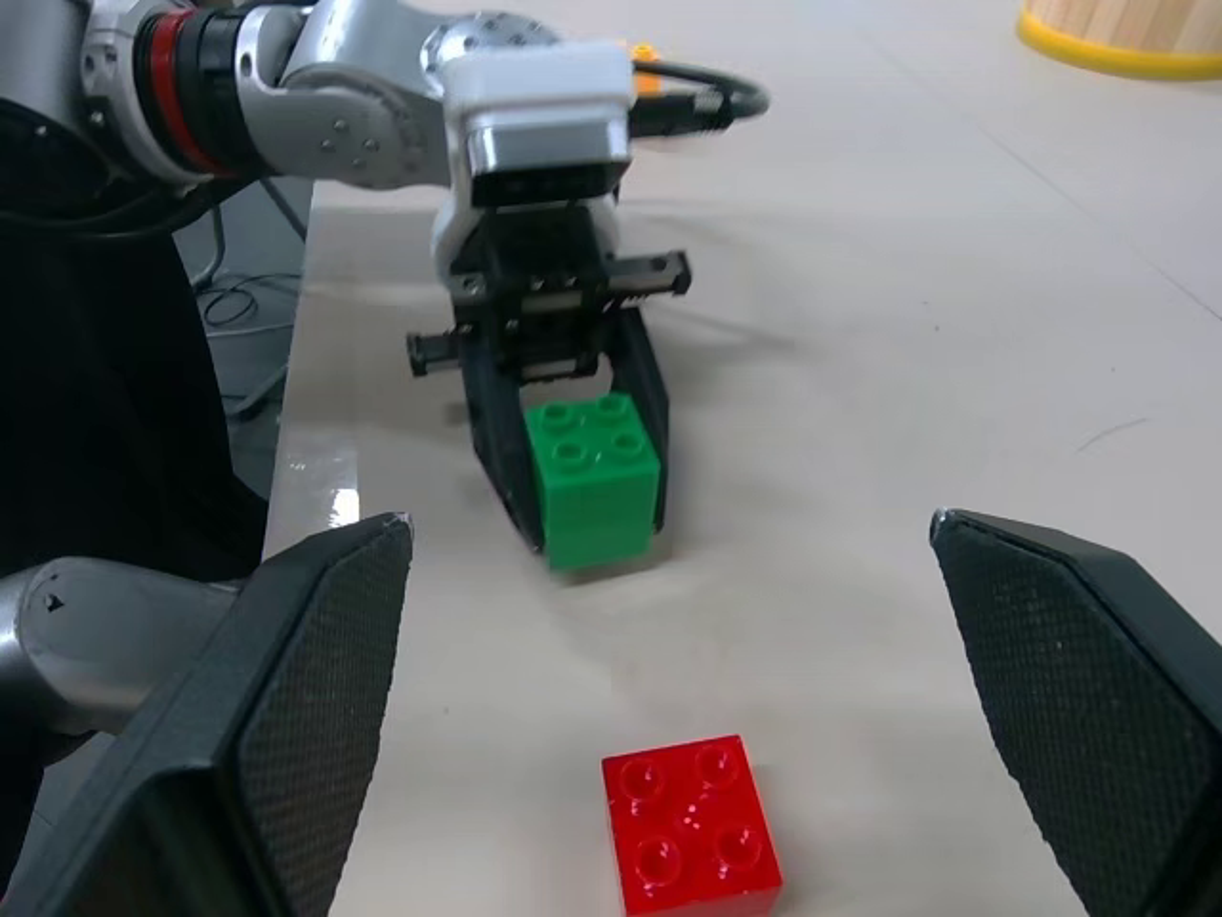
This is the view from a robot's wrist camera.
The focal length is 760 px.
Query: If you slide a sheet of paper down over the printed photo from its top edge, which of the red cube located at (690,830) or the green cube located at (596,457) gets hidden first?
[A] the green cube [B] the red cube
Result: [A] the green cube
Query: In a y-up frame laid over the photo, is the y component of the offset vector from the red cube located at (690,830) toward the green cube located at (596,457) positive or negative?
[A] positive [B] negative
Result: [A] positive
